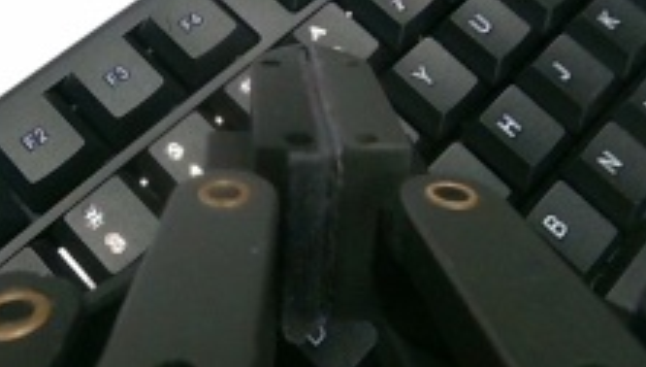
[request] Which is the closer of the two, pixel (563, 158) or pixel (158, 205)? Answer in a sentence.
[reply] Comparing pixel (563, 158) with pixel (158, 205), the nearer to the camera is pixel (158, 205).
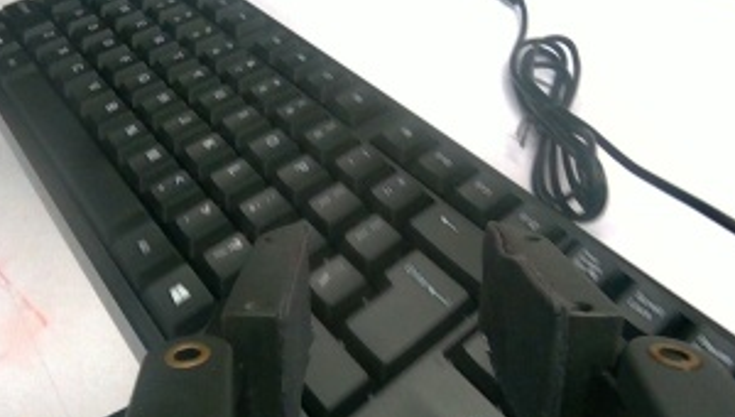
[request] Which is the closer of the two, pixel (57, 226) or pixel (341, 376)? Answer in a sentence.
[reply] Comparing pixel (57, 226) with pixel (341, 376), the nearer to the camera is pixel (341, 376).
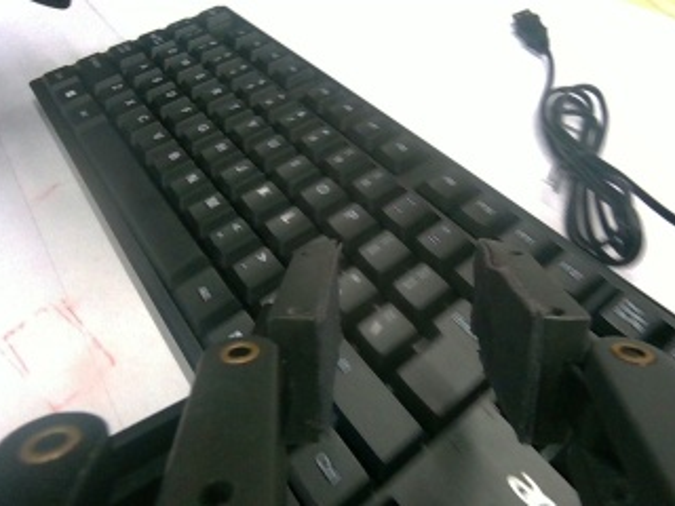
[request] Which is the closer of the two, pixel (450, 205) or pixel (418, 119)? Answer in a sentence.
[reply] Comparing pixel (450, 205) with pixel (418, 119), the nearer to the camera is pixel (450, 205).
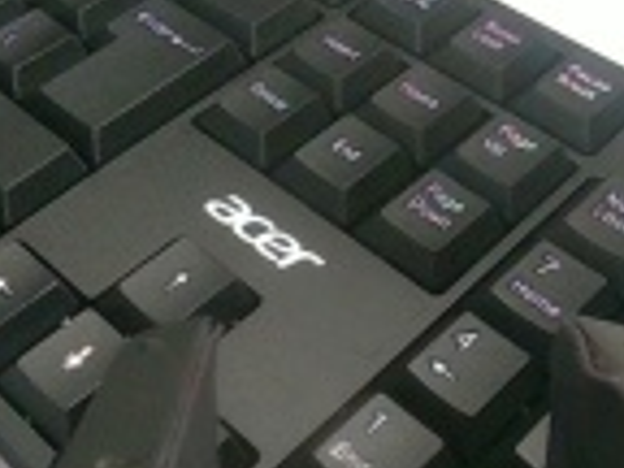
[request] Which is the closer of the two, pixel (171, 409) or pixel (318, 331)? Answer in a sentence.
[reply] Comparing pixel (171, 409) with pixel (318, 331), the nearer to the camera is pixel (171, 409).
